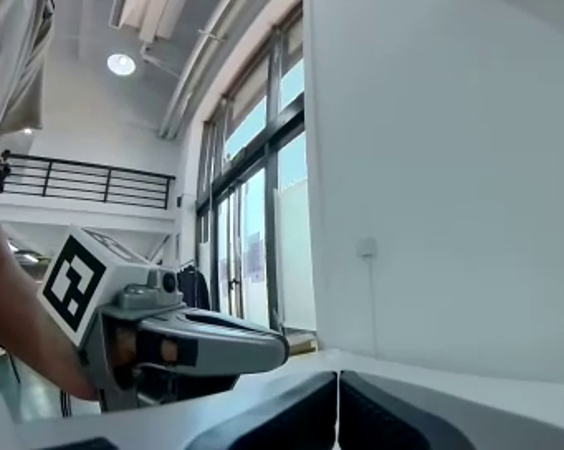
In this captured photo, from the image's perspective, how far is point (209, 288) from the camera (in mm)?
3817

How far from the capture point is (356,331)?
3.446ft

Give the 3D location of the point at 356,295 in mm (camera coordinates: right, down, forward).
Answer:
(335, 324, 1080)

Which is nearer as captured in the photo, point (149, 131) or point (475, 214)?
point (475, 214)

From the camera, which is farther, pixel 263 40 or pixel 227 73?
pixel 227 73

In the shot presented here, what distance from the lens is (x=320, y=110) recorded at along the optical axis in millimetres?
1496

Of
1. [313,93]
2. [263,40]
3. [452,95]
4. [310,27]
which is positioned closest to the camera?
[452,95]

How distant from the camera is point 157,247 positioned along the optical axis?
20.224 feet

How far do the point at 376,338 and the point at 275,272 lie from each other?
1.430 meters

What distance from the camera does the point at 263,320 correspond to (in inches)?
94.88

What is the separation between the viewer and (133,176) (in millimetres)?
5655

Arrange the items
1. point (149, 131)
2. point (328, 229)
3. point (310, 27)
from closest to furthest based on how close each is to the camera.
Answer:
point (328, 229)
point (310, 27)
point (149, 131)

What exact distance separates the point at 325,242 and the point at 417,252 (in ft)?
1.781

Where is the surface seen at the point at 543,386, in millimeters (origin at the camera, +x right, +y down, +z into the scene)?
(626, 399, 322)

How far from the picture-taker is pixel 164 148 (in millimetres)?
6232

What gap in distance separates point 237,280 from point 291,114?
188.9cm

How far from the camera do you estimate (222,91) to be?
461.8cm

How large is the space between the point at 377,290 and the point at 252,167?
7.802 ft

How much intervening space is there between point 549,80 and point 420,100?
1.669 feet

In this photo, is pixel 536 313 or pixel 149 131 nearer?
pixel 536 313

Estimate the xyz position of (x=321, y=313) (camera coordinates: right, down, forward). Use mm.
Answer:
(199, 470, 1261)

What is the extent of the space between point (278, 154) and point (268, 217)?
687 mm

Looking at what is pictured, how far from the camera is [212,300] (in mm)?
3694
